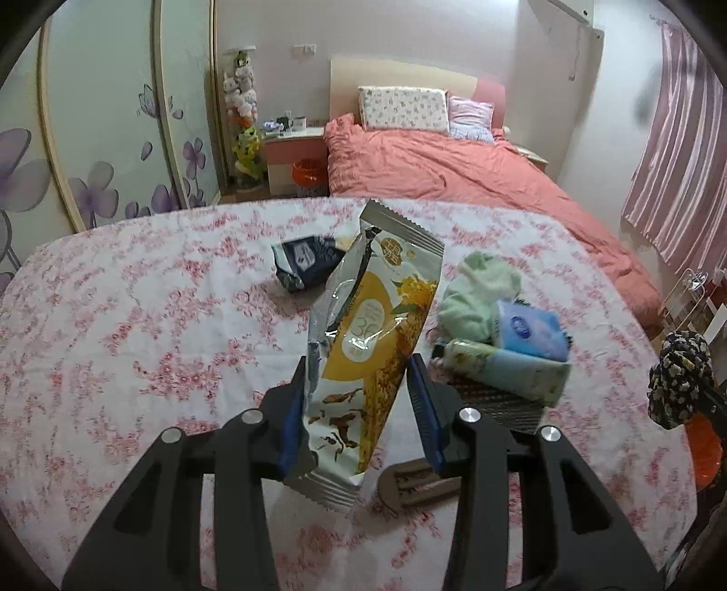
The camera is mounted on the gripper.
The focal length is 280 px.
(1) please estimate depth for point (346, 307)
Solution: 0.117 m, roughly.
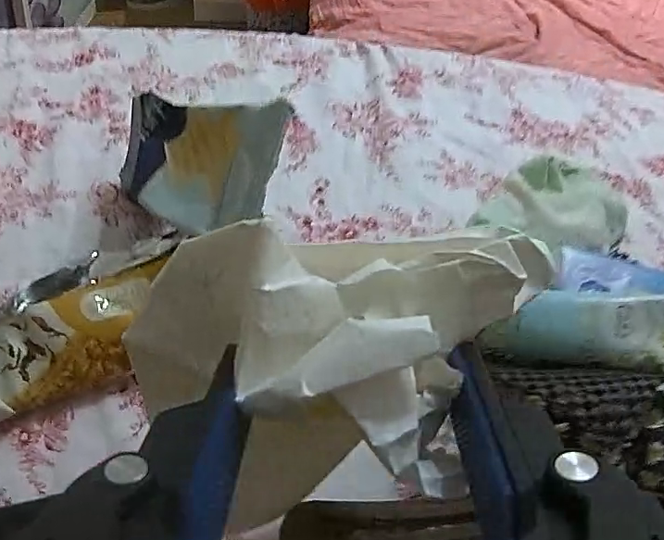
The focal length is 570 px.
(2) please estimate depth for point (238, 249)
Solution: 0.115 m, roughly.
